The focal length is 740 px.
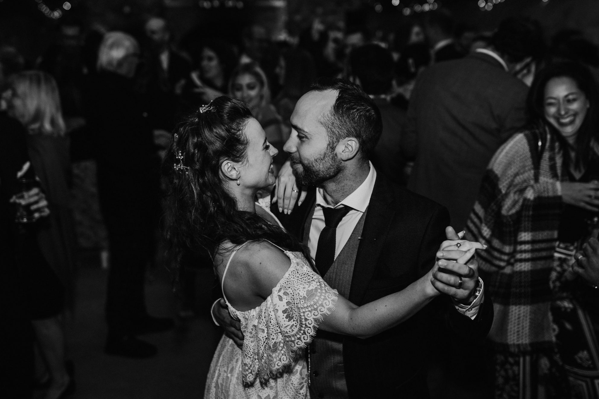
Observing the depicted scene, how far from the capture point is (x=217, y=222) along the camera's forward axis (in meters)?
1.85

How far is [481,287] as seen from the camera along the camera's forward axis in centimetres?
171

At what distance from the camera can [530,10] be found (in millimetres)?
10826

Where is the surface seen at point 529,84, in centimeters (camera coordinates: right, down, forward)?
(120, -60, 383)

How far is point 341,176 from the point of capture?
2.03m

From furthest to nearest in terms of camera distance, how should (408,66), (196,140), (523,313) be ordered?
(408,66) > (523,313) > (196,140)

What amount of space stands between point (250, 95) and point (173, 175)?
2.23 meters

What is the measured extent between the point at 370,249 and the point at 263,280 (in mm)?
341

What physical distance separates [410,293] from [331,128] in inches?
21.2

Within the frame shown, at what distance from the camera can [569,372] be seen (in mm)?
2762

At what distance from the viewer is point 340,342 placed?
1975 millimetres

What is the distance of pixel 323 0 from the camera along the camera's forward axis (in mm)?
18435

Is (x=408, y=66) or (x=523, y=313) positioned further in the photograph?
(x=408, y=66)

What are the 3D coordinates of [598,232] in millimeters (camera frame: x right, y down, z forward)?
(766, 84, 1892)

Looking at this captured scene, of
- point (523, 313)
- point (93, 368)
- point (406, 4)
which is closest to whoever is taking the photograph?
point (523, 313)

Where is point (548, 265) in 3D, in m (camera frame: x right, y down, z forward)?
(0.91, 0.24, 2.69)

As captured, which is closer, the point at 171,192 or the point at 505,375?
the point at 171,192

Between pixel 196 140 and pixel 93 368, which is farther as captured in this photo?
pixel 93 368

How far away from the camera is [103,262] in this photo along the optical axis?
5.91m

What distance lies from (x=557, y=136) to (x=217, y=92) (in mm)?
2689

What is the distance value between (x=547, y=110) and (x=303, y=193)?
3.39ft

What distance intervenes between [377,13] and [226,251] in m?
16.9

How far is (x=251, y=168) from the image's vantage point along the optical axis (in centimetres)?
188
